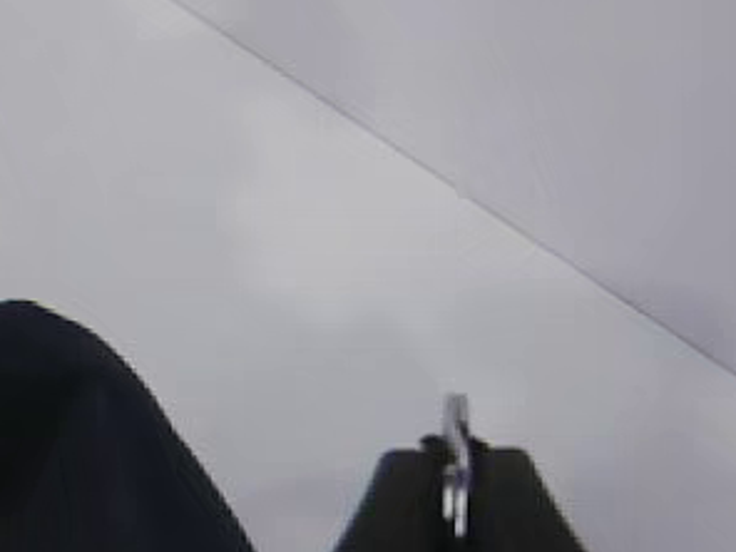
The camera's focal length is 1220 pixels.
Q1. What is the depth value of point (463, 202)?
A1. 49.3cm.

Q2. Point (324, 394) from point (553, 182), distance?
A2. 12.7cm.

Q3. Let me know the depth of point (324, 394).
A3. 41.3cm.

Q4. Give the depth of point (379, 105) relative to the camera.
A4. 50.8cm.

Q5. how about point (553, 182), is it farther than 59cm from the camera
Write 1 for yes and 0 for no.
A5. 0

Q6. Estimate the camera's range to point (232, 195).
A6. 47.2cm.

